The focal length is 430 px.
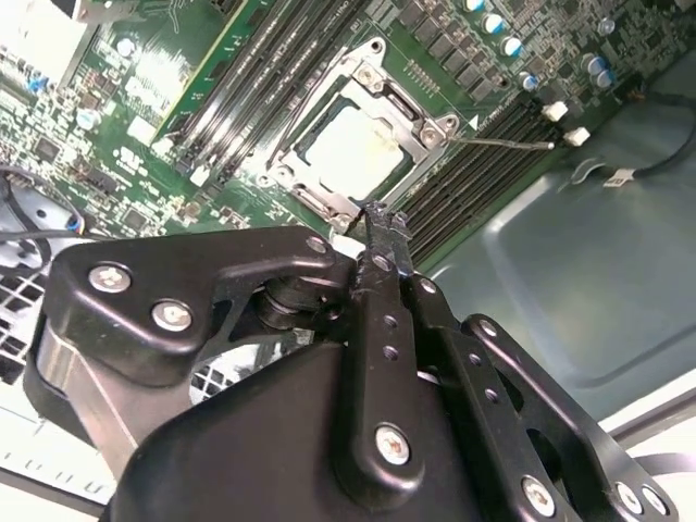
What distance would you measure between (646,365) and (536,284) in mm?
70

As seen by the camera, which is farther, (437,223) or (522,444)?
(437,223)

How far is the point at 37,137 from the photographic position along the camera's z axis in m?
0.236

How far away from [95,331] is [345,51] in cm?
19.1

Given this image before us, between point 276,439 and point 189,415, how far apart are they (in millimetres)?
13

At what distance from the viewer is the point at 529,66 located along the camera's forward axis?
8.49 inches

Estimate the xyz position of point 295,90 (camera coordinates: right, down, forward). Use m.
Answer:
(-0.026, -0.087, 0.221)

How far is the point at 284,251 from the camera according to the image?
103mm

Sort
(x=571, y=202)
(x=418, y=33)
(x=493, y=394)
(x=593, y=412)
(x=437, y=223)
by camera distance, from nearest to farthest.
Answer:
(x=493, y=394) < (x=593, y=412) < (x=418, y=33) < (x=571, y=202) < (x=437, y=223)

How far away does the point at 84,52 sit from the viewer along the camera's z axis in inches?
8.38

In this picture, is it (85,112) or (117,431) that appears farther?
(85,112)

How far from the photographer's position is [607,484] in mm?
79

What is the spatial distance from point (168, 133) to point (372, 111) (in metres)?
0.103

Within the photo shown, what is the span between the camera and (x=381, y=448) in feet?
0.200

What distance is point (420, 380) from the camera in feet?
0.299

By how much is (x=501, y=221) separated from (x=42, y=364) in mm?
242

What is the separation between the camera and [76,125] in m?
0.233

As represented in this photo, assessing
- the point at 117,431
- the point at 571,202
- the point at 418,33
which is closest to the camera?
the point at 117,431

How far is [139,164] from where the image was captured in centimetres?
24.5

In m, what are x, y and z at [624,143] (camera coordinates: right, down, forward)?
(0.141, -0.059, 0.215)

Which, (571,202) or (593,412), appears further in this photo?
(571,202)

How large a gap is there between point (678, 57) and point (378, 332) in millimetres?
237

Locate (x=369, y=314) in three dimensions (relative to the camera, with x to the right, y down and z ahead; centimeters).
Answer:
(0.5, 1.2, 9.1)
